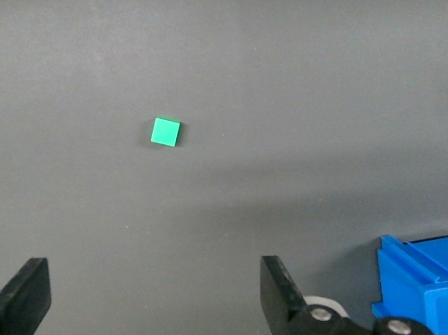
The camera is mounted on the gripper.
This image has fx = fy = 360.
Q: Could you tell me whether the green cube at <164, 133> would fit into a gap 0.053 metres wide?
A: Yep.
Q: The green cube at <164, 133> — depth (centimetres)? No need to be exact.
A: Around 54 centimetres.
